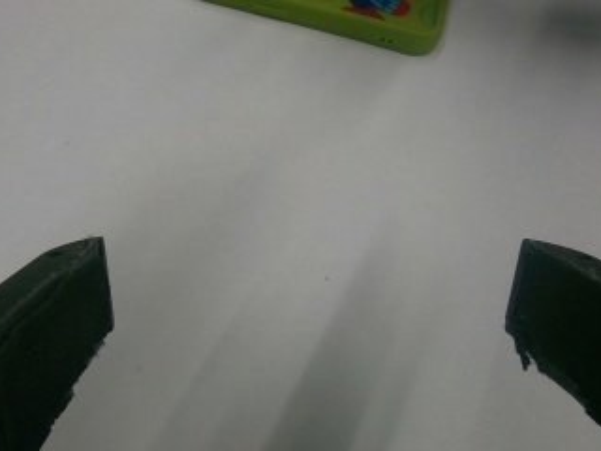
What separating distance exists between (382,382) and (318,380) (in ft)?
0.074

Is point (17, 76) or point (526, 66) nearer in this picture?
point (17, 76)

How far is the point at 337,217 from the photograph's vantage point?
0.572ft

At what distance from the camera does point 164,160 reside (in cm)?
17.5

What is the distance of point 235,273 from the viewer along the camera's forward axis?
0.154 metres

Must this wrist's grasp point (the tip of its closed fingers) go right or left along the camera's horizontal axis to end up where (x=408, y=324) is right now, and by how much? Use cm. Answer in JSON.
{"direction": "right", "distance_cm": 3.9}

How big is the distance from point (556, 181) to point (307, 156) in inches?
4.78

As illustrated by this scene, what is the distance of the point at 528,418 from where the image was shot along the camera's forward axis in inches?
5.74

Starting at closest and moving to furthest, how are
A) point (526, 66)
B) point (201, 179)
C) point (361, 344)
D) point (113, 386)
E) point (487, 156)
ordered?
point (113, 386) < point (361, 344) < point (201, 179) < point (487, 156) < point (526, 66)

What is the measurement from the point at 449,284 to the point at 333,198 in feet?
0.192

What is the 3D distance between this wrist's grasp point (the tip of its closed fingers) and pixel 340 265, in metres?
0.052

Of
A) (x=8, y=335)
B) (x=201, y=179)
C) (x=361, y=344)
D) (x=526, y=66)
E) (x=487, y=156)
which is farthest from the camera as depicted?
(x=526, y=66)

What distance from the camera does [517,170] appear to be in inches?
8.00

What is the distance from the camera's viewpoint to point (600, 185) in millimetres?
206

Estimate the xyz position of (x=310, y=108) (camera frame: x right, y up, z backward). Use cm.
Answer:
(0.5, 5.8, -20.3)

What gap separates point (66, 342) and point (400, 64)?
0.218m

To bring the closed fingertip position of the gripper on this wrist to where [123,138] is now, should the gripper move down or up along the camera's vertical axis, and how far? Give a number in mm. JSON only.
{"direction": "up", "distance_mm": 47}

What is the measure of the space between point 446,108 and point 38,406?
21.5cm

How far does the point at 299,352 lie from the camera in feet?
0.472

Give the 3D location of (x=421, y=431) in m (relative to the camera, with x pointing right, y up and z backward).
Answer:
(0.040, -0.068, -0.138)

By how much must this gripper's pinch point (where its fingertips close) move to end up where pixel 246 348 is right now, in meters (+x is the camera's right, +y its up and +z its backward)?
(-0.020, -0.036, -0.028)

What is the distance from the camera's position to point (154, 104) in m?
0.191

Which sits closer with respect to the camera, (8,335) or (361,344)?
(8,335)

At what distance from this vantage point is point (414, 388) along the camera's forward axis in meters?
0.144

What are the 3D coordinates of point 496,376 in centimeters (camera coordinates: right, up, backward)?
(7.0, -5.4, -15.1)

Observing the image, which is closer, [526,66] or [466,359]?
[466,359]

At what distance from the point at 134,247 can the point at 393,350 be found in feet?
0.343
